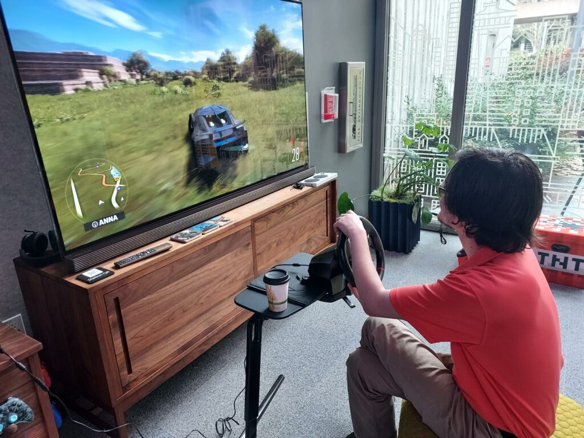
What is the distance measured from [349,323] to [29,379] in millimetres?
1611

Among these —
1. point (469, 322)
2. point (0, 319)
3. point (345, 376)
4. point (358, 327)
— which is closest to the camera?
point (469, 322)

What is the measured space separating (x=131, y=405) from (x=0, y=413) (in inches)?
21.4

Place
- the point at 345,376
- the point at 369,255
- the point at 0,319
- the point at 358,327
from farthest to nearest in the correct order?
the point at 358,327
the point at 345,376
the point at 0,319
the point at 369,255

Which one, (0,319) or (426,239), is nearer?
(0,319)

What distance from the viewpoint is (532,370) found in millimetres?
1014

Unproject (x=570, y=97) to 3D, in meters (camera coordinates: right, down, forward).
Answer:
(2.11, -0.92, 3.08)

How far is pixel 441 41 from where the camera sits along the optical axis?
344 centimetres

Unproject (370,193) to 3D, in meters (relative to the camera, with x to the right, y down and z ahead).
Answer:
(0.78, -0.26, 4.05)

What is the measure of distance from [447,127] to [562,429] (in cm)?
284

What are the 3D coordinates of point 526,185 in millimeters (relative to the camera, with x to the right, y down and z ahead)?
(607, -88, 1057)

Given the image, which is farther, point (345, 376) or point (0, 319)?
point (345, 376)

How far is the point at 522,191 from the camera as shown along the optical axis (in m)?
1.06

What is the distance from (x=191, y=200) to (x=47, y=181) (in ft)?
2.24

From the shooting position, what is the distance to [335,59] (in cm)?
313

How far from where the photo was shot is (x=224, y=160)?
6.91 ft

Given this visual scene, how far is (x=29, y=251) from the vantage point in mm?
1579

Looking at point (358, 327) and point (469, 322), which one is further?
point (358, 327)

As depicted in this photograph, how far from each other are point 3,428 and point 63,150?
890 mm

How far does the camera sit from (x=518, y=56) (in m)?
3.18

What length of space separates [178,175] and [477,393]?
4.72ft

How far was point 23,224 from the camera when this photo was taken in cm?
164

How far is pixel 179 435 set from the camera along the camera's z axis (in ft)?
5.50
